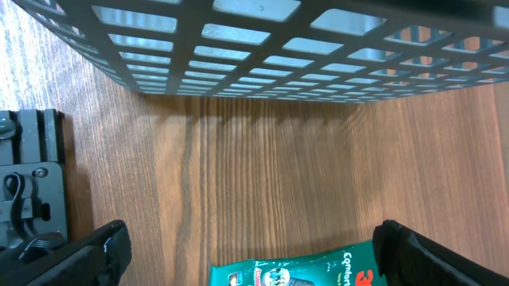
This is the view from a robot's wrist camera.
left or right the green packet at (339, 267):
right
Aim at the green packet at (339, 267) image vertical direction:
down
